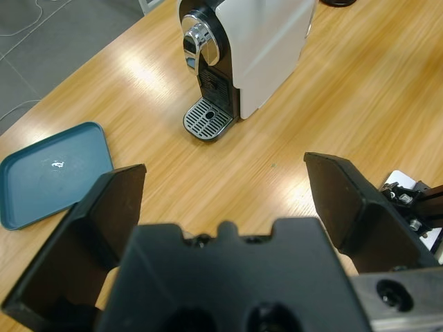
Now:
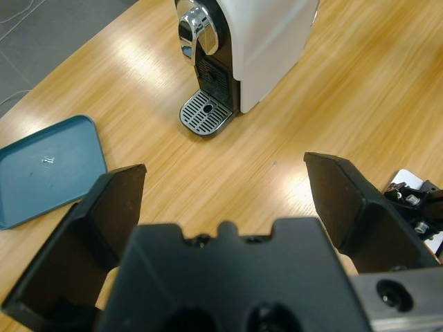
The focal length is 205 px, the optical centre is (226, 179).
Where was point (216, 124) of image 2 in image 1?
[217, 130]
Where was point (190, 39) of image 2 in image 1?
[194, 52]
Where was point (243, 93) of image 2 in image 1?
[243, 100]
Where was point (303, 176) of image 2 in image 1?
[301, 177]
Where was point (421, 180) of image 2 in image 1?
[414, 180]
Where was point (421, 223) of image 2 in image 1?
[414, 221]
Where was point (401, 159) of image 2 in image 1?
[394, 161]
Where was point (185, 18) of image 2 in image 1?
[190, 33]
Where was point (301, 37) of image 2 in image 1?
[296, 49]
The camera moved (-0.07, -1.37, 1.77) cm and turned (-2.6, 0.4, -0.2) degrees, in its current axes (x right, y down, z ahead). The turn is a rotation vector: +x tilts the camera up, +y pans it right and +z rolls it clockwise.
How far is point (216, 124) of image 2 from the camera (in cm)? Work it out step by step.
Same point in image 1: (217, 130)
Lens distortion: small
Corrected for the turn = (217, 130) rotated by (2.6, -0.4, 0.2) degrees = (216, 120)
Disparity in y = 120 - 124 = -4 px, too small to triangulate
Depth by eye: about 37.2 cm
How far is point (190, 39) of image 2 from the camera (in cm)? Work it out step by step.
Same point in image 1: (194, 52)
Lens distortion: small
Corrected for the turn = (194, 52) rotated by (2.6, -0.4, 0.2) degrees = (192, 38)
Disparity in x = 192 - 190 = 2 px, too small to triangulate
Depth by eye: about 24.1 cm
